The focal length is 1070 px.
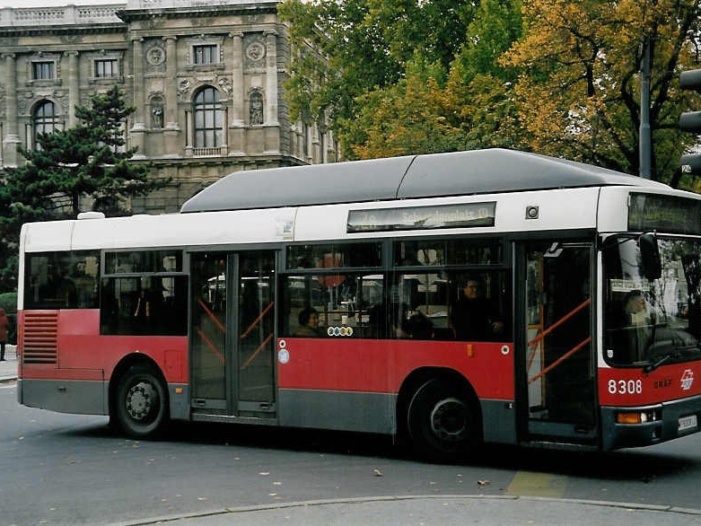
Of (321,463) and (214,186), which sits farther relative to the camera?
(214,186)

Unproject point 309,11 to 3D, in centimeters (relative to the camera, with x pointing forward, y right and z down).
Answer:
(4808, -185, -1129)

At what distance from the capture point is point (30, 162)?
4988 cm

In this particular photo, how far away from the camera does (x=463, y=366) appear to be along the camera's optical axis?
34.8 feet

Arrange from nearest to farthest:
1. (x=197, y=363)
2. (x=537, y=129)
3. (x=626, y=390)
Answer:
(x=626, y=390), (x=197, y=363), (x=537, y=129)

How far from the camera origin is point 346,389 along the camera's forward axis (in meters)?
11.5

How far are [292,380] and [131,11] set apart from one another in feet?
206

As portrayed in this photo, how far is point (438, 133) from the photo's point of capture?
32.2m

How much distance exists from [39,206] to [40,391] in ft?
120

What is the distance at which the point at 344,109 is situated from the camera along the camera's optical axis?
4619 centimetres

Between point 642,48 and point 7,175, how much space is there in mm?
34317

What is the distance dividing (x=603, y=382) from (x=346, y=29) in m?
39.3

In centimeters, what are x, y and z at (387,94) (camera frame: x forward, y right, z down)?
(3605, 124, -566)

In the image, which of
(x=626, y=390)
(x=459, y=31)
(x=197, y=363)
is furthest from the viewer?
(x=459, y=31)

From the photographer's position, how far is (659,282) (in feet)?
32.4

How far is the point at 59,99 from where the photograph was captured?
240ft

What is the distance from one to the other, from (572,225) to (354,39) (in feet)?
122

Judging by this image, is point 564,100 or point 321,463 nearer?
point 321,463

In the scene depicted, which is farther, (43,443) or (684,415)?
(43,443)

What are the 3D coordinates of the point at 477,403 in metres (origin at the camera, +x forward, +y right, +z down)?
(10.58, 1.26, 1.39)

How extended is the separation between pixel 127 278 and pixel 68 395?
6.00 feet

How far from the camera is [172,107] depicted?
2763 inches

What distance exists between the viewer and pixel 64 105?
2881 inches
